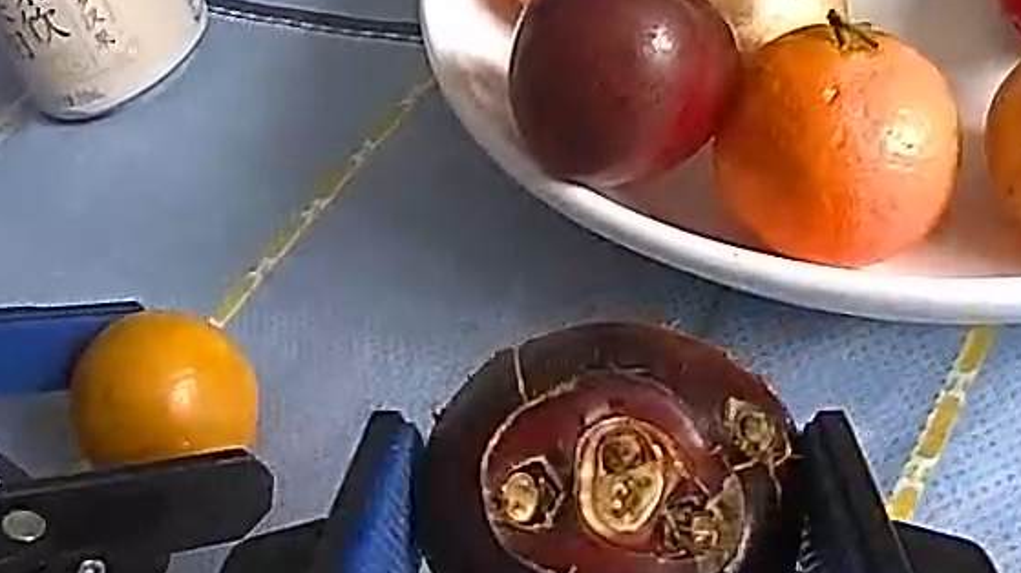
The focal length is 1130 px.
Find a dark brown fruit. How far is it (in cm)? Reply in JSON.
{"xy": [601, 499], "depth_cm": 10.1}
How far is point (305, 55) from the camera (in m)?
0.322
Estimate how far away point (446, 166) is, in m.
0.269
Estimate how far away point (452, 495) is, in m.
0.106
